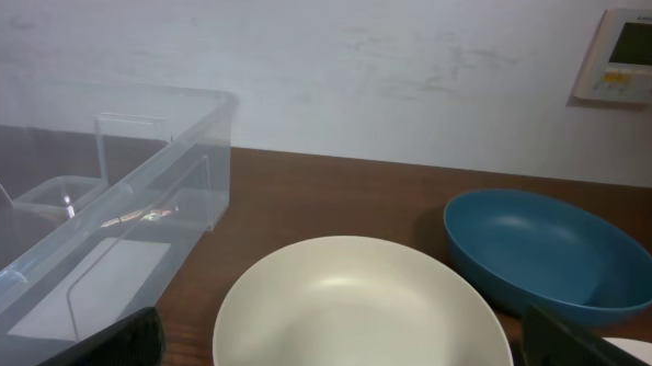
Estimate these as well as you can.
The distance separating the blue bowl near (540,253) from the fingertips is 0.405 m.
